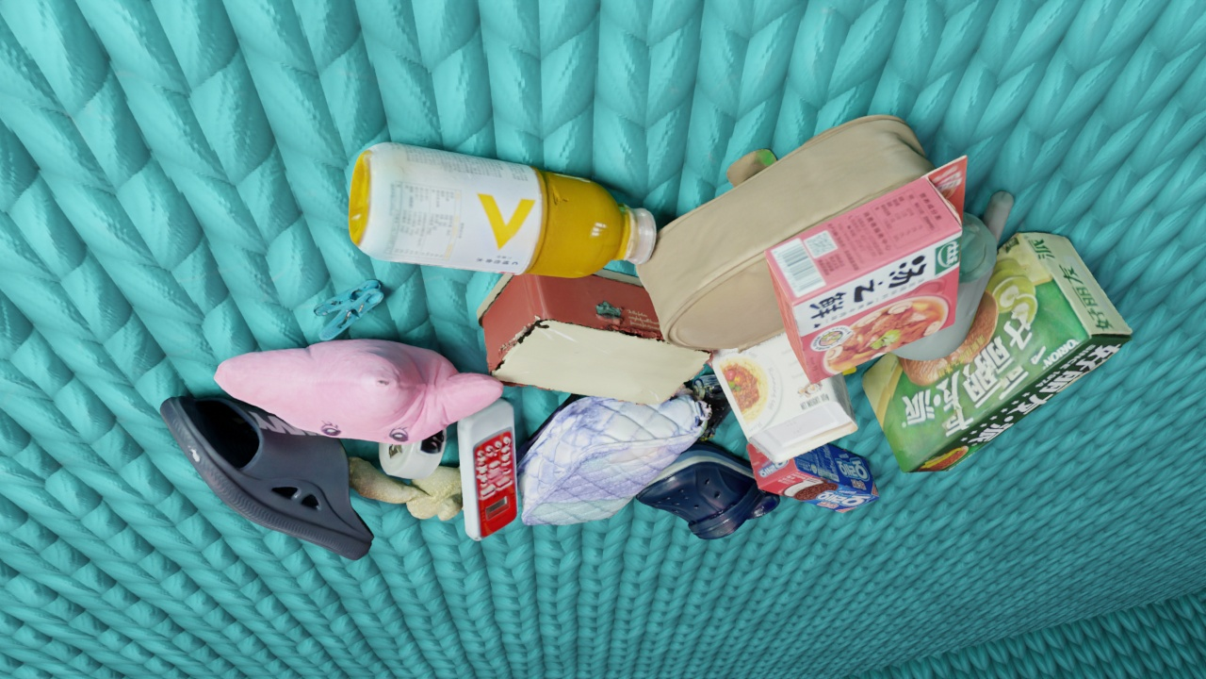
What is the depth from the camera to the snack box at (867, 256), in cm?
53.0
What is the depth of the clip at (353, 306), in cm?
60.5
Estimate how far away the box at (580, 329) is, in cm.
66.3
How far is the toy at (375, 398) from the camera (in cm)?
61.9
